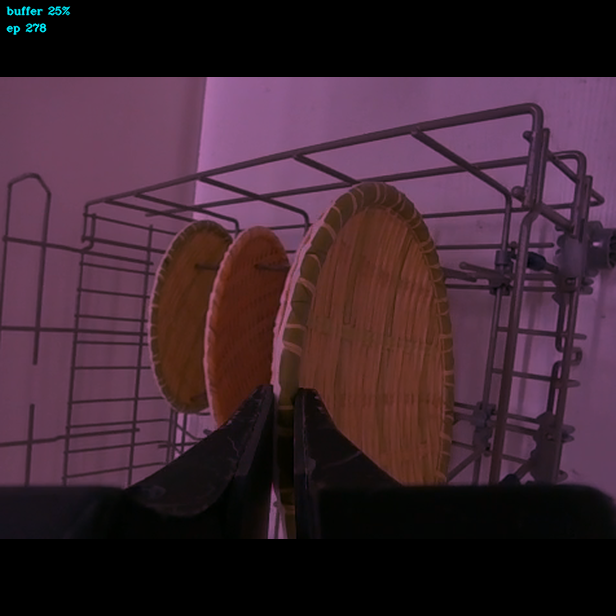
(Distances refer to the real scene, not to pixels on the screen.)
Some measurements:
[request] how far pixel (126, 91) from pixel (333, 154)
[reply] Just about 12.3 inches.
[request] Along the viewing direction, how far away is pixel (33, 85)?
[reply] It's 23.1 inches away.
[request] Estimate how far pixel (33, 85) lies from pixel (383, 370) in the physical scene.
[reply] Best guess: 22.5 inches.
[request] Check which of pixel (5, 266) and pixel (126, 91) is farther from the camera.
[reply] Farther: pixel (126, 91)
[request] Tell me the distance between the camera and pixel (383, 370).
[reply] 8.9 inches from the camera.
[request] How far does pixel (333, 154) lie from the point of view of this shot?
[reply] The depth is 21.0 inches.
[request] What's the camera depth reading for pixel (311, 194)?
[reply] Its depth is about 21.6 inches.
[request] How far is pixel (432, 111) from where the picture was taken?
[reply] The camera is 17.9 inches from pixel (432, 111).
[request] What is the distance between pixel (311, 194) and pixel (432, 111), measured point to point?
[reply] roughly 6.0 inches
